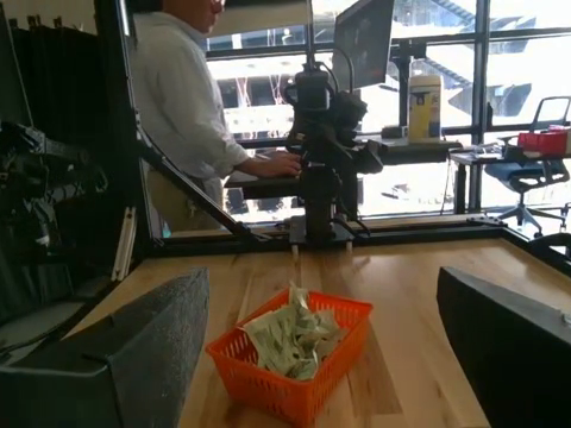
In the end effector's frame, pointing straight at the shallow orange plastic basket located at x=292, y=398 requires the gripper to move down.
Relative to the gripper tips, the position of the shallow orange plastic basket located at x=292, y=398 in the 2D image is lower.
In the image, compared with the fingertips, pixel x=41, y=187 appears higher.
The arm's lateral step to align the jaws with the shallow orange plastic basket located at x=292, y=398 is 1.1 centimeters to the left.
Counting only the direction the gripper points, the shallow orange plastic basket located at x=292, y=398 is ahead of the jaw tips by 15.5 centimeters.
